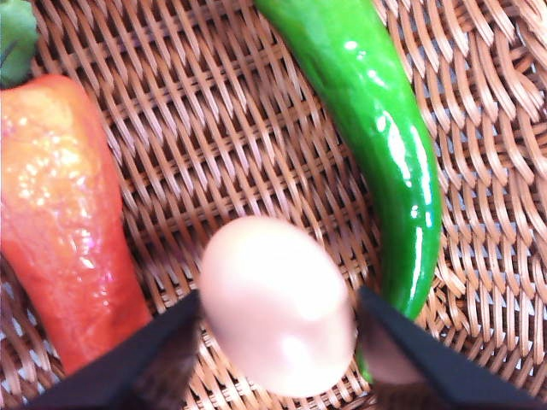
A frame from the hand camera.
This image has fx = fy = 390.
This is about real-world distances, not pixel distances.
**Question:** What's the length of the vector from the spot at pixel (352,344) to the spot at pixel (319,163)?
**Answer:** They're about 6.8 cm apart.

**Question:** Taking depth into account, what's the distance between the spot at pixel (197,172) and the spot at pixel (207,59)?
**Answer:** Around 4.0 cm, point to point.

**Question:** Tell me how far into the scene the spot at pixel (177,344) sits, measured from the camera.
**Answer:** I'd say 9.6 cm.

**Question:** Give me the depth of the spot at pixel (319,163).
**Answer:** Estimated at 14.9 cm.

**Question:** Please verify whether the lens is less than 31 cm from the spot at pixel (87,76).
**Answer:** yes

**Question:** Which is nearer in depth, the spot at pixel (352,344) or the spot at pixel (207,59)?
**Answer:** Going with the spot at pixel (352,344).

